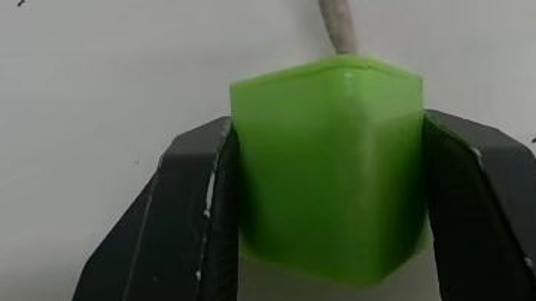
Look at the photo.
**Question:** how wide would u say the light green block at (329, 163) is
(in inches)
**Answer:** 1.1 inches

